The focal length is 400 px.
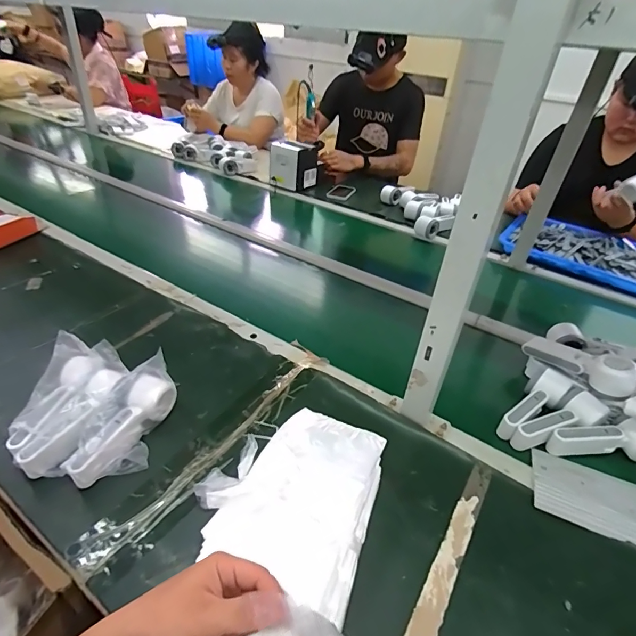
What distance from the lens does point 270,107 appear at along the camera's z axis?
1.79m

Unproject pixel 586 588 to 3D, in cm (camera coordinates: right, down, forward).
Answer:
(29.9, 30.1, 44.1)

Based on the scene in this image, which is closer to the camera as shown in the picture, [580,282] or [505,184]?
[505,184]

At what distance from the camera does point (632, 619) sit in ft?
1.37

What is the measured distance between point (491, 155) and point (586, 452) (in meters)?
0.47

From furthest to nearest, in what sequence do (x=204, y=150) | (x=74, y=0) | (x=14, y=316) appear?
(x=204, y=150)
(x=14, y=316)
(x=74, y=0)

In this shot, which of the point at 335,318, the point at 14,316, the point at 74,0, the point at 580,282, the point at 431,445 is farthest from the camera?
the point at 335,318

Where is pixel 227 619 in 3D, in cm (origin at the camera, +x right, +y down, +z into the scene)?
(-6.6, 22.1, 29.0)

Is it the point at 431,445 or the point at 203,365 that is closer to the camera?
the point at 431,445

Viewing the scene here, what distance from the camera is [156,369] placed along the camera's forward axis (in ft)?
1.89

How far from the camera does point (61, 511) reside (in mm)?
479

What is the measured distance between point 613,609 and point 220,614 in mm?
424

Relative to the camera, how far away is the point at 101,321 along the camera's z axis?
76.2 centimetres

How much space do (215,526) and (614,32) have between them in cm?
59.5

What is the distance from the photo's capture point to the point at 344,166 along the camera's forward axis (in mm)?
1556

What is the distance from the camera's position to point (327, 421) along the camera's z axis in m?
0.56

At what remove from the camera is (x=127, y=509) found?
0.49 meters

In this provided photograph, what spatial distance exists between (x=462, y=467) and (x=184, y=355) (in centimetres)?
48.3

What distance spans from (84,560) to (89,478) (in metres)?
0.09

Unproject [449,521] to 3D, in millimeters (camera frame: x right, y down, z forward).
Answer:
(164, 252, 491)

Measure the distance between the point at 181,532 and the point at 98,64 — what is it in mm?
2699

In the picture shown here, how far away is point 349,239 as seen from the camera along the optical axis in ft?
6.72
